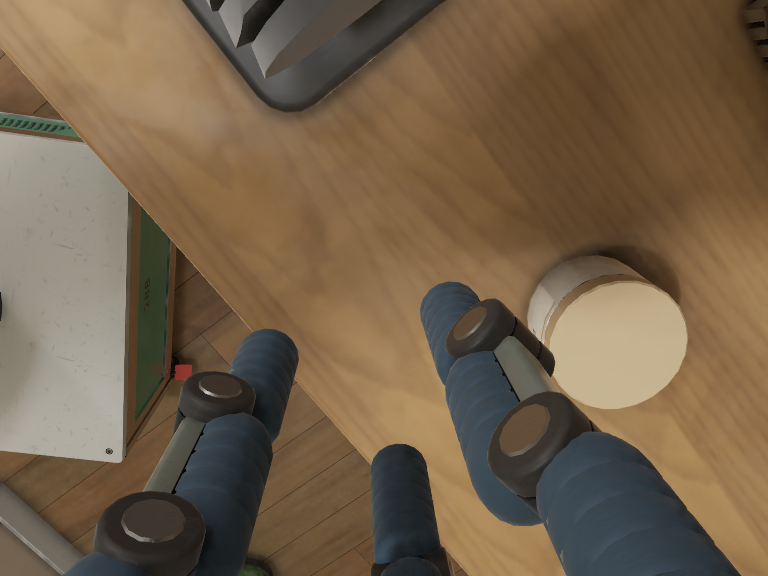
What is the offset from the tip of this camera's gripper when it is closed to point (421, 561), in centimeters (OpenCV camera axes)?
(1.1, 3.0, -2.3)

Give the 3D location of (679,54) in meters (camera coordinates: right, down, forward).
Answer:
(0.148, -0.117, 0.329)

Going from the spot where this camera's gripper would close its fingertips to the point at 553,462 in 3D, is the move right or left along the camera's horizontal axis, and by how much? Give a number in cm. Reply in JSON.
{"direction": "right", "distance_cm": 2.4}

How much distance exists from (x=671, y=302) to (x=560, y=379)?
6.5cm

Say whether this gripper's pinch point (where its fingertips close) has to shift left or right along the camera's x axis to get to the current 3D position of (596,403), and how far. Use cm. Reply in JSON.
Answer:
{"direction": "right", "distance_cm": 11.0}

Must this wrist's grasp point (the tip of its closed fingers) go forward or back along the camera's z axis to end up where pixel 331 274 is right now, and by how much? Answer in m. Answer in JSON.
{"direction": "forward", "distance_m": 0.195}

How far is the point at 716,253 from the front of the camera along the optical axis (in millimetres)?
362

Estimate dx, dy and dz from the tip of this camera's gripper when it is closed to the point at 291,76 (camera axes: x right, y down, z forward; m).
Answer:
(-0.041, -0.128, 0.144)

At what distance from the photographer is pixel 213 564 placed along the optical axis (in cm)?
9.6

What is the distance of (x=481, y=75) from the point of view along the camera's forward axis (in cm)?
32.9

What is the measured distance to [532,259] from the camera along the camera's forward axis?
360 mm

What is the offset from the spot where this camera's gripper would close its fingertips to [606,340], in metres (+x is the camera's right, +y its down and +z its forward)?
(0.112, -0.003, 0.156)

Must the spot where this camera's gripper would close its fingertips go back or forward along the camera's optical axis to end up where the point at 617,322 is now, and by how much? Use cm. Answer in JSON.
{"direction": "forward", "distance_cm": 15.3}

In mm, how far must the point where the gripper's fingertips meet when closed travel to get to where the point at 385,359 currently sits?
212

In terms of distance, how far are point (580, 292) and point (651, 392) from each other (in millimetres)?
66

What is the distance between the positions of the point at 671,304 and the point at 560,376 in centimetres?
6.3

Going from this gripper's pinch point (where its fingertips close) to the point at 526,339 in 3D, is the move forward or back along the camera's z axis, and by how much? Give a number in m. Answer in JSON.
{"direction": "back", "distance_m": 0.037}

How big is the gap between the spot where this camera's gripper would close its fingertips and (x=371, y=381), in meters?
0.217

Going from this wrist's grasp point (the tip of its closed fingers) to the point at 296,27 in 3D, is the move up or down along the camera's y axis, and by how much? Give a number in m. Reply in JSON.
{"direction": "up", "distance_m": 0.095}

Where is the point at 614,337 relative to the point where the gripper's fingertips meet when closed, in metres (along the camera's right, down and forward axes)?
(0.115, -0.004, 0.155)
